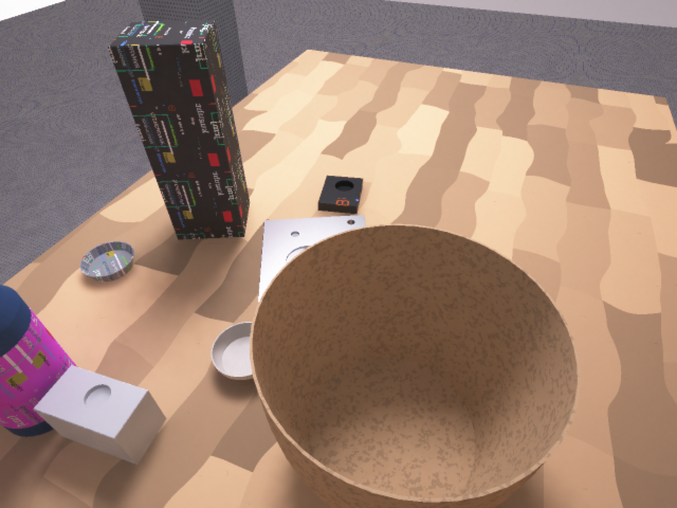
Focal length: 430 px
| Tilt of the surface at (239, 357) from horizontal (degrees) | 0 |
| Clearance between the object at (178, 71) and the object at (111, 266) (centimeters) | 4.8 |
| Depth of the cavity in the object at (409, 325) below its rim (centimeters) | 13.4 |
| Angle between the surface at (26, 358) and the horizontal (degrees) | 90 |
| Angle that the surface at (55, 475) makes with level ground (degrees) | 0 |
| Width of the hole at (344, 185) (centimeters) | 2.5 |
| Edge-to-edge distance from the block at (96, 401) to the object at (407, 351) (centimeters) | 9.9 |
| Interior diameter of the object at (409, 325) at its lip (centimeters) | 17.8 |
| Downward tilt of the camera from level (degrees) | 44 |
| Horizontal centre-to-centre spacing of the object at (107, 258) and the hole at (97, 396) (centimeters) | 19.4 |
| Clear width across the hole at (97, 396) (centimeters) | 1.9 |
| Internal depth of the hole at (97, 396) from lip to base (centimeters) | 0.4 |
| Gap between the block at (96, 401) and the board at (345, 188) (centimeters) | 29.5 |
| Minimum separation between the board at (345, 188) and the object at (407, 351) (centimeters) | 19.5 |
